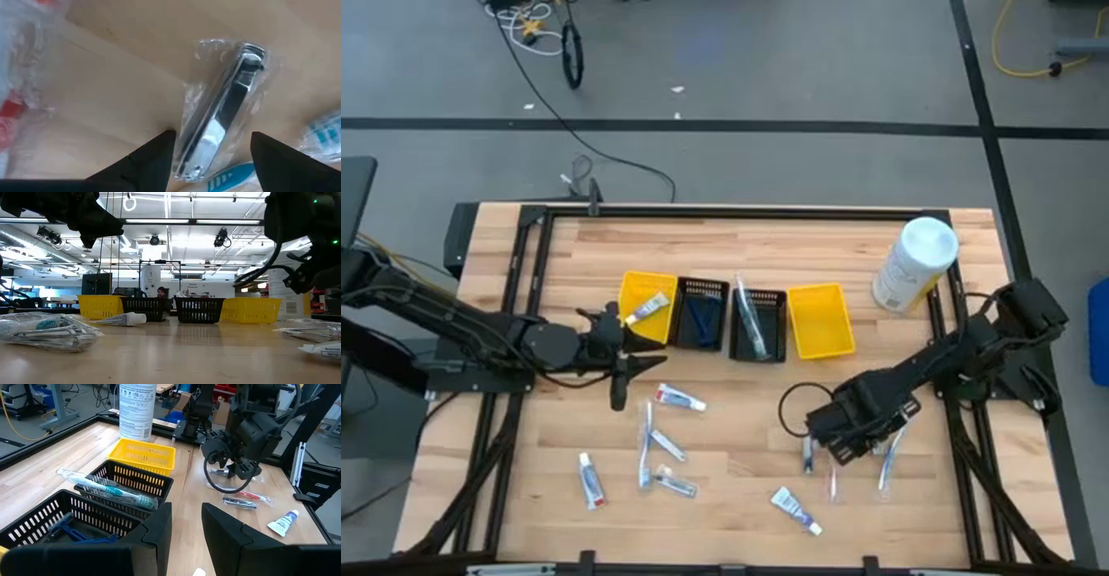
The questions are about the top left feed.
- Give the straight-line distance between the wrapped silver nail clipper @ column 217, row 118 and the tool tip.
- Estimated at 3.0 centimetres.
